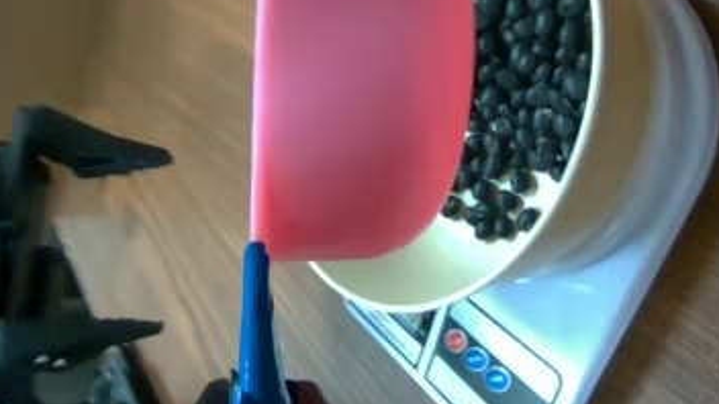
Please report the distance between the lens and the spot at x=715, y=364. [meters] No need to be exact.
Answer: Around 0.26 m.
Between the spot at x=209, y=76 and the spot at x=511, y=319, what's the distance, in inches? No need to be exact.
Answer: Around 16 in.
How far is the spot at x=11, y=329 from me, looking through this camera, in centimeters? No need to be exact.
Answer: Around 31 cm.
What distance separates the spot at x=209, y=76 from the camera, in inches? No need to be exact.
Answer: Around 24 in.
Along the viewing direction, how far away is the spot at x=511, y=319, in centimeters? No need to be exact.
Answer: Around 30 cm.
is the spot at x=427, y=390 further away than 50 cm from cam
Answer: No.
